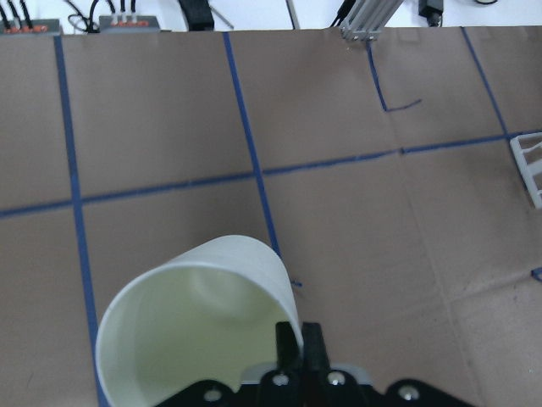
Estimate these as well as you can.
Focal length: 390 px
Need depth of the surface at (509,147) from the camera.
72.6 centimetres

Need depth of the surface at (273,296) from the camera.
14.5 centimetres

Need depth of the surface at (162,217) from the camera.
53.7 centimetres

